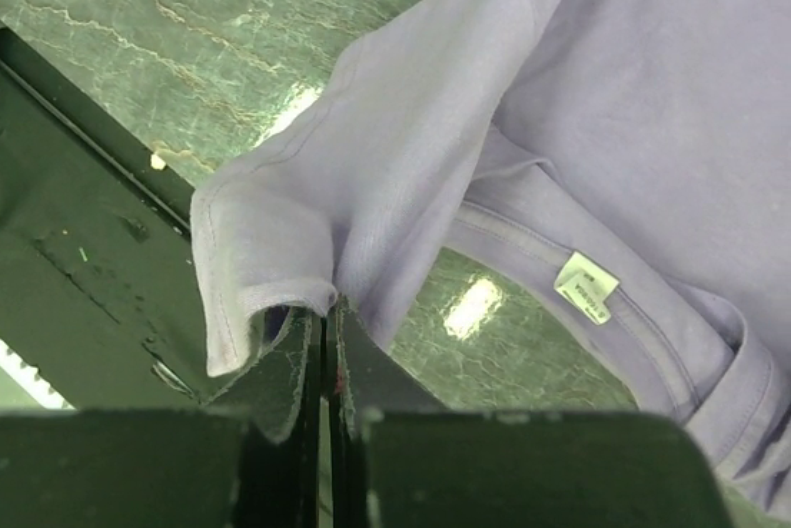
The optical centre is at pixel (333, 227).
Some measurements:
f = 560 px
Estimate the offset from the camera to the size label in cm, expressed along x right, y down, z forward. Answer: [12.1, 2.7, 26.8]
